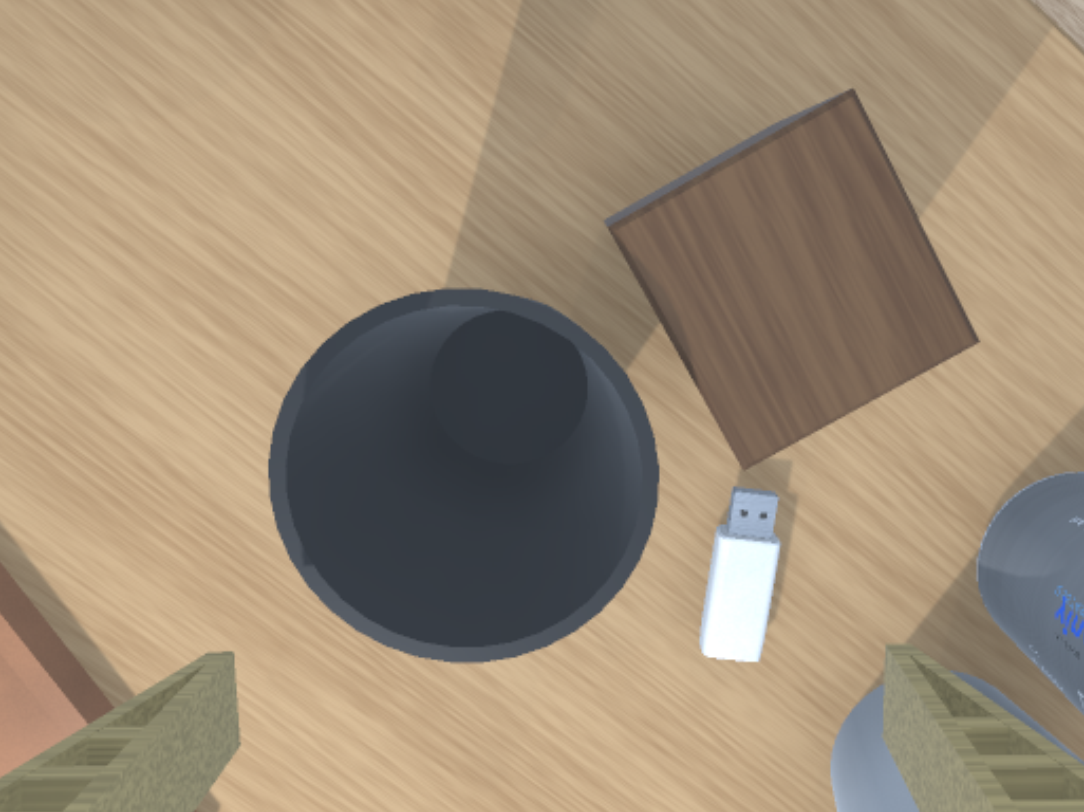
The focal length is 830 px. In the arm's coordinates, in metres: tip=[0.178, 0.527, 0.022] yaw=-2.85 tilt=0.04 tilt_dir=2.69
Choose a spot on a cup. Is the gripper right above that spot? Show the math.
Cup: at (463, 474)
Where the gripper would land: (575, 488)
Error right in the picture ≈ -0.028 m
Error up in the picture ≈ 0.011 m
Picture right, in the arm's axes = (cos(yaw), sin(yaw)) = (cos(-2.85), sin(-2.85)) = (-0.958, -0.287)
Picture up, in the arm's axes = (-sin(yaw), cos(yaw)) = (0.287, -0.958)
Move = error right * picture right + error up * picture up = -0.028 * (-0.958, -0.287) + 0.011 * (0.287, -0.958) = (0.030, -0.003) m
Target = tip + move = (0.178, 0.527) + (0.030, -0.003) = (0.208, 0.524) m
Distance to move = sqrt(0.030^2 + (-0.003)^2) = 0.030 m
Lined up (within 0.02 m)? 0.030 >= 0.02, so no
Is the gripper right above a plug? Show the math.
Plug: at (740, 578)
Where the gripper would land: (575, 488)
Error right in the picture ≈ 0.044 m
Error up in the picture ≈ -0.021 m
Picture right, in the arm's axes = (cos(yaw), sin(yaw)) = (cos(-2.85), sin(-2.85)) = (-0.958, -0.287)
Picture up, in the arm's axes = (-sin(yaw), cos(yaw)) = (0.287, -0.958)
Move = error right * picture right + error up * picture up = 0.044 * (-0.958, -0.287) + (-0.021) * (0.287, -0.958) = (-0.048, 0.007) m
Target = tip + move = (0.178, 0.527) + (-0.048, 0.007) = (0.130, 0.534) m
Distance to move = sqrt((-0.048)^2 + 0.007^2) = 0.049 m
Lined up (within 0.02 m)? 0.049 >= 0.02, so no
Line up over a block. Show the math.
Block: at (793, 278)
Where the gripper would land: (575, 488)
Error right in the picture ≈ 0.042 m
Error up in the picture ≈ 0.064 m
Picture right, in the arm's axes = (cos(yaw), sin(yaw)) = (cos(-2.85), sin(-2.85)) = (-0.958, -0.287)
Picture up, in the arm's axes = (-sin(yaw), cos(yaw)) = (0.287, -0.958)
Move = error right * picture right + error up * picture up = 0.042 * (-0.958, -0.287) + 0.064 * (0.287, -0.958) = (-0.022, -0.073) m
Target = tip + move = (0.178, 0.527) + (-0.022, -0.073) = (0.156, 0.454) m
Distance to move = sqrt((-0.022)^2 + (-0.073)^2) = 0.076 m
Lined up already (within 0.02 m)? 0.076 >= 0.02, so no
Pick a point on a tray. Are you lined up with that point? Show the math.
Tray: at (5, 675)
Where the gripper would land: (575, 488)
Error right in the picture ≈ -0.158 m
Error up in the picture ≈ -0.050 m
Picture right, in the arm's axes = (cos(yaw), sin(yaw)) = (cos(-2.85), sin(-2.85)) = (-0.958, -0.287)
Picture up, in the arm's axes = (-sin(yaw), cos(yaw)) = (0.287, -0.958)
Move = error right * picture right + error up * picture up = -0.158 * (-0.958, -0.287) + (-0.050) * (0.287, -0.958) = (0.137, 0.093) m
Target = tip + move = (0.178, 0.527) + (0.137, 0.093) = (0.315, 0.620) m
Distance to move = sqrt(0.137^2 + 0.093^2) = 0.166 m
Lined up (within 0.02 m)? 0.166 >= 0.02, so no
